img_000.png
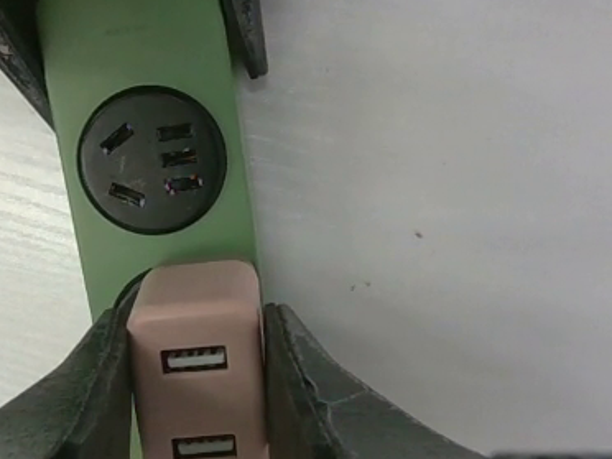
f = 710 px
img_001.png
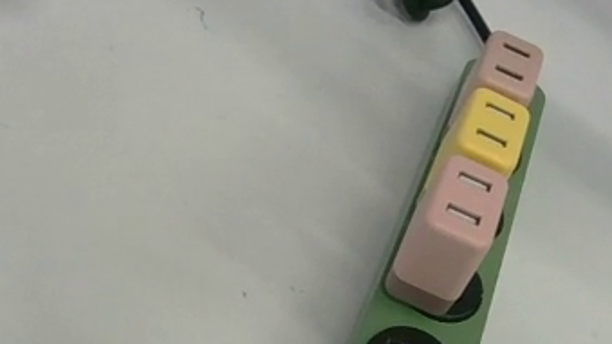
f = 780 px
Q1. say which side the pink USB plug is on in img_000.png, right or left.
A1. Left

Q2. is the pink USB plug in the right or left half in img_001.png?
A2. Right

